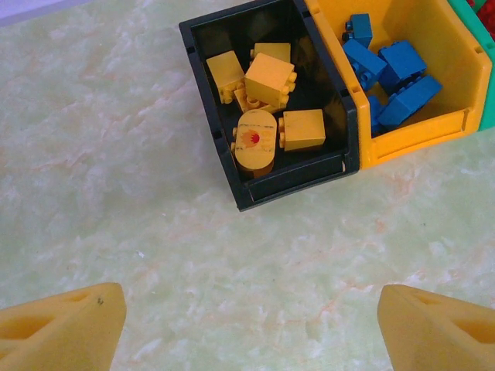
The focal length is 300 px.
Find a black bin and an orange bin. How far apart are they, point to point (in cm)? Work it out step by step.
Black bin: at (261, 21), depth: about 30.2 cm
Orange bin: at (428, 23), depth: about 29.2 cm
Offset in the image plane: about 16.2 cm
Depth offset = 30.2 - 29.2 = 1.0 cm
Distance = sqrt(offset in the image plane^2 + depth offset^2) = sqrt(16.2^2 + 1.0^2) = 16.2 cm
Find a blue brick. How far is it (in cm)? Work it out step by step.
Pixel: (368, 66)
Edges: (343, 45), (377, 79)
Size in the image = sqrt((377 - 343)^2 + (79 - 45)^2) = 48 px
Actual size: about 5.0 cm
Depth = focal length * actual size / size in the image = 300 * 5.0 / 48 = 31.2 cm
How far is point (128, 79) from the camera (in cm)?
36.4
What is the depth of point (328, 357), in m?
0.270
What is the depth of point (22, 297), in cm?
30.0
